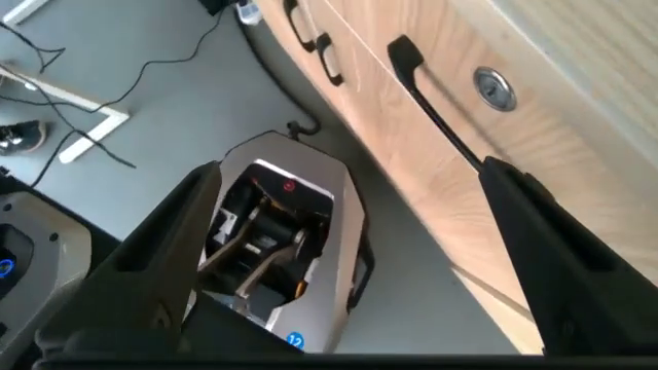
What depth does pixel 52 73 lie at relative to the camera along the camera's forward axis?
127.9 cm

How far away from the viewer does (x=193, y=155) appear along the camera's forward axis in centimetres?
114.6

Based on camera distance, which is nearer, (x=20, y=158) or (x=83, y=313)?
(x=83, y=313)

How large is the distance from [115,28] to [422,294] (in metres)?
1.455

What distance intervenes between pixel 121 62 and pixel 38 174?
1.729 feet

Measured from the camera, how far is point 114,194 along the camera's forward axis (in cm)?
114.6

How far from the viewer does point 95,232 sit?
0.296 metres

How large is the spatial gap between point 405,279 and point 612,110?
3.225ft

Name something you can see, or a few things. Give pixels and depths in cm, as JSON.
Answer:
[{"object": "drawer handle", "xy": [405, 60], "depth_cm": 17.8}]

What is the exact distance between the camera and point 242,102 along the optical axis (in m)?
1.139

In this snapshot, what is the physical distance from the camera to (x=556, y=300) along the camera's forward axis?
0.081 meters

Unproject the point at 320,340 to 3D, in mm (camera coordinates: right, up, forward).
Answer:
(-16, -349, 758)

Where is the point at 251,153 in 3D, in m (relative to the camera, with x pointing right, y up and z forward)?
(-0.206, 0.092, 0.902)

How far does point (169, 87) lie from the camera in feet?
3.898

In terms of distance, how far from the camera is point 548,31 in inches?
4.19

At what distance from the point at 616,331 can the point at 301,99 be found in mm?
1094

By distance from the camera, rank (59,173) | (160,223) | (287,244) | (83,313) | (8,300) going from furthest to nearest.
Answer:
1. (59,173)
2. (287,244)
3. (8,300)
4. (160,223)
5. (83,313)

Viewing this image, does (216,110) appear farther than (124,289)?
Yes
